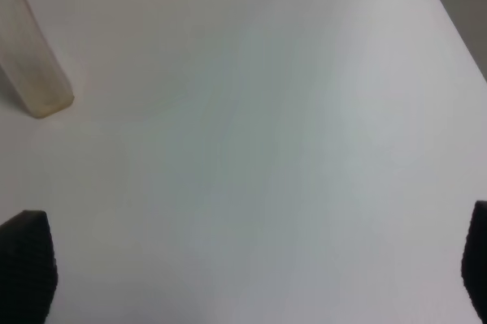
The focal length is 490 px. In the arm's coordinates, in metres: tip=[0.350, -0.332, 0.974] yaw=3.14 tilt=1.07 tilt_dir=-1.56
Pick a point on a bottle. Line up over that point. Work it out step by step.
Bottle: at (18, 45)
Where the gripper would land: below the image
Offset right in the image ≈ -0.210 m
Offset up in the image ≈ 0.288 m
Image right, in the arm's axes = (cos(yaw), sin(yaw)) = (cos(3.14), sin(3.14)) = (-1.000, 0.002)
Image up, in the arm's axes = (-sin(yaw), cos(yaw)) = (-0.002, -1.000)
Move = offset right × image right + offset up × image up = -0.210 × (-1.000, 0.002) + 0.288 × (-0.002, -1.000) = (0.209, -0.288) m
Goal = tip + move = (0.350, -0.332) + (0.209, -0.288) = (0.559, -0.620) m
Length of the move = √(0.209² + (-0.288)²) = 0.356 m
Lined up before the move (within 0.02 m)? 0.356 ≥ 0.02, so no
